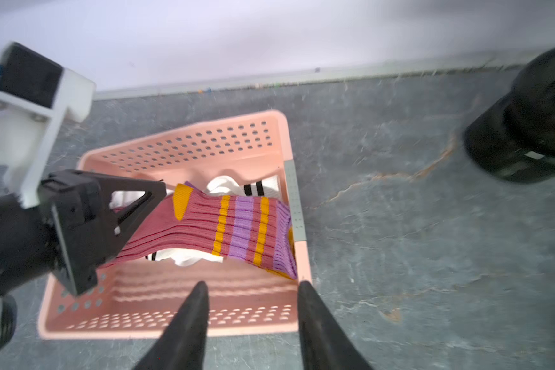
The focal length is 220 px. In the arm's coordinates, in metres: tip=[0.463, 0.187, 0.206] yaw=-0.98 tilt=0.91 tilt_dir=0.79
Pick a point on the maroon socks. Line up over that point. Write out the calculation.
Maroon socks: at (195, 218)
Going straight down, the gripper lands at: (288, 283)
Gap right in the picture ≈ -0.113 m
Gap up in the picture ≈ 0.070 m
Picture right, in the arm's axes = (cos(yaw), sin(yaw)) = (cos(-0.98), sin(-0.98)) = (0.557, -0.830)
Picture up, in the arm's axes = (-sin(yaw), cos(yaw)) = (0.830, 0.557)
Move = gap right × picture right + gap up × picture up = -0.113 × (0.557, -0.830) + 0.070 × (0.830, 0.557) = (-0.005, 0.133) m
Target = tip + move = (0.463, 0.187) + (-0.005, 0.133) = (0.458, 0.320) m
Distance to move = √((-0.005)² + 0.133²) = 0.133 m
Lined up before the move (within 0.02 m)? 0.133 ≥ 0.02, so no
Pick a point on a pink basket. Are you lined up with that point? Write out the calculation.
Pink basket: at (175, 142)
Going straight down, the gripper lands at: (288, 283)
Gap right in the picture ≈ -0.141 m
Gap up in the picture ≈ 0.165 m
Picture right, in the arm's axes = (cos(yaw), sin(yaw)) = (cos(-0.98), sin(-0.98)) = (0.557, -0.830)
Picture up, in the arm's axes = (-sin(yaw), cos(yaw)) = (0.830, 0.557)
Move = gap right × picture right + gap up × picture up = -0.141 × (0.557, -0.830) + 0.165 × (0.830, 0.557) = (0.058, 0.209) m
Target = tip + move = (0.463, 0.187) + (0.058, 0.209) = (0.521, 0.396) m
Distance to move = √(0.058² + 0.209²) = 0.217 m
Lined up (within 0.02 m)? 0.217 ≥ 0.02, so no
